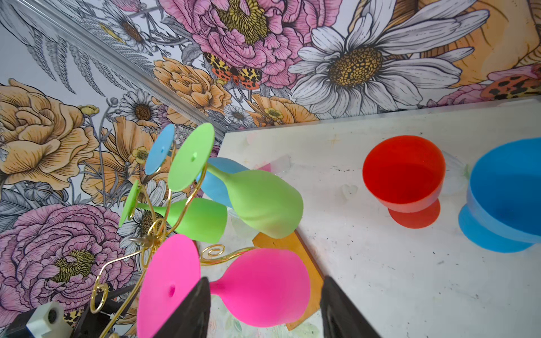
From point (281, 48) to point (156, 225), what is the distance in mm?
378

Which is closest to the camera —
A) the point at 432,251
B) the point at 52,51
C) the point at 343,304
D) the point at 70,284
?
the point at 343,304

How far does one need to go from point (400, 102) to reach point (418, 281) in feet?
1.067

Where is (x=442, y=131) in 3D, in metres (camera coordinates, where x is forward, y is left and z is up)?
(0.349, -0.327, 0.078)

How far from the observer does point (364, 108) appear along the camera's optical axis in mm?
457

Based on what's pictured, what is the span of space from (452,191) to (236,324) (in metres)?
0.542

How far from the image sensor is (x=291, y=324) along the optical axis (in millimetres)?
394

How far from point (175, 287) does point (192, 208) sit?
0.230 m

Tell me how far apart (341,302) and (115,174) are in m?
0.771

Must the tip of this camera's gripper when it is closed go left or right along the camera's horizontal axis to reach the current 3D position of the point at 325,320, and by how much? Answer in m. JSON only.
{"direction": "right", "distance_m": 0.027}

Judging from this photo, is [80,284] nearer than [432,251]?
No

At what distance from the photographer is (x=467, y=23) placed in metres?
0.253

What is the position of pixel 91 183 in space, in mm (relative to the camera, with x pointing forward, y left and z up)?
(591, 543, -18)

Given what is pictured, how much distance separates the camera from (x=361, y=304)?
34.2cm

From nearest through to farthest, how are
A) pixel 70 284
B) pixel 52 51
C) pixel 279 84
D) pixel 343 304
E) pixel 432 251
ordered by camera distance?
pixel 343 304
pixel 432 251
pixel 279 84
pixel 52 51
pixel 70 284

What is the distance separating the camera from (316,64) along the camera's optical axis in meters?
0.391

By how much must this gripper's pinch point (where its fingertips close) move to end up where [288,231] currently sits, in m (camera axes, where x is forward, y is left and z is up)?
(0.176, -0.032, -0.022)

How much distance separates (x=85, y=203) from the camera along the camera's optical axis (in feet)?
1.918

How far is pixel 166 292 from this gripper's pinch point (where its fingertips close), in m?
0.093

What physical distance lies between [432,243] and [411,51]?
29.3 centimetres

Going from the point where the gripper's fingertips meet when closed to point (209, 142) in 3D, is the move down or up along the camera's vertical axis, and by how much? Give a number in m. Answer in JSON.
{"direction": "up", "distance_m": 0.081}

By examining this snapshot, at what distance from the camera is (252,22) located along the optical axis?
35.7 cm

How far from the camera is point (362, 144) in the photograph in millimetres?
435

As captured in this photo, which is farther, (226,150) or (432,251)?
(226,150)

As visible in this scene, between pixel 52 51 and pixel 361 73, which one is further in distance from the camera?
pixel 52 51

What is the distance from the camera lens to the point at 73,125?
1.820 ft

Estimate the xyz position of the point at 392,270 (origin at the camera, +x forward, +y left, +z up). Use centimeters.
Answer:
(32.8, -22.1, -15.2)
